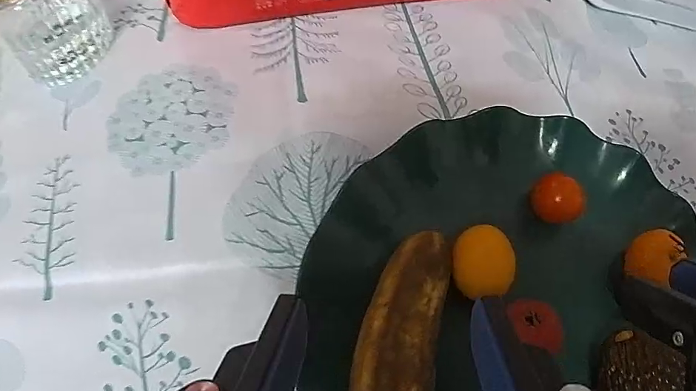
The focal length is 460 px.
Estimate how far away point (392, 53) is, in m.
0.297
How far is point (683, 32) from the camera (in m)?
0.357
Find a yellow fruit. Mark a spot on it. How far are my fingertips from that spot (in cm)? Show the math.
Where the fingertips would meet: pixel (382, 312), depth ≈ 13.1 cm
Yellow fruit: pixel (481, 258), depth ≈ 20.1 cm
Forward = object depth − fingertip depth = 20.1 − 13.1 = 7.0 cm
Right of the fingertips ≈ 4.5 cm
Down from the fingertips ≈ -0.6 cm
Straight-line distance = √(forward² + right² + down²) = √(7.0² + 4.5² + (-0.6)²) = 8.3 cm
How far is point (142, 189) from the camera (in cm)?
23.5
